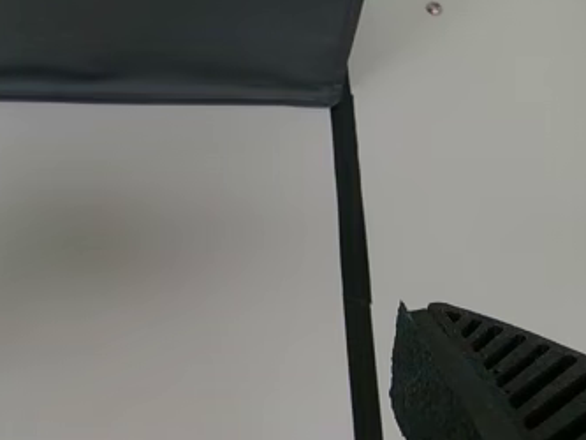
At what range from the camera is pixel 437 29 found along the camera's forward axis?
611 millimetres

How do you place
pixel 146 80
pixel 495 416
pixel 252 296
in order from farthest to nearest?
1. pixel 146 80
2. pixel 252 296
3. pixel 495 416

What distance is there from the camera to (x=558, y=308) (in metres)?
0.493

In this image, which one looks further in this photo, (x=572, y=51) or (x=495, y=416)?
(x=572, y=51)

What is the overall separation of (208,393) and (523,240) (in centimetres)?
25.1

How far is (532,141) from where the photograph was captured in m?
0.562

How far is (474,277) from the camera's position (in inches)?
19.56

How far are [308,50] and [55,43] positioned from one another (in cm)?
18.2

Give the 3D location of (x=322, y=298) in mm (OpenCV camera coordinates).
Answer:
(20, 54, 475)

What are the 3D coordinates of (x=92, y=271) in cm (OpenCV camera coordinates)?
(-13.8, 3.5, 46.2)

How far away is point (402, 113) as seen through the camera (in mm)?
562

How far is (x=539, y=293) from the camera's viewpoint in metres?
0.497

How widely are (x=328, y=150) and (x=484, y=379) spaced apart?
17.60 inches

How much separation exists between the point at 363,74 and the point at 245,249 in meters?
0.186

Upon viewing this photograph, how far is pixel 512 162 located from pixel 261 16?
220 mm

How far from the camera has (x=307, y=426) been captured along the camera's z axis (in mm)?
429

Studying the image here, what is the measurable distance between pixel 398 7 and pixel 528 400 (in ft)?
1.864

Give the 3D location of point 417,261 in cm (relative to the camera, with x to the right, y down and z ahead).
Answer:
(8.6, 3.0, 49.8)

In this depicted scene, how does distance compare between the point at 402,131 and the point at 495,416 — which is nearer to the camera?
the point at 495,416

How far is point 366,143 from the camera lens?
54.3 centimetres

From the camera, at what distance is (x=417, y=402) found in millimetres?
105

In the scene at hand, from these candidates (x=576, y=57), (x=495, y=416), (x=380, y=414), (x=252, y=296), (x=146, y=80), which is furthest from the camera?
(x=576, y=57)
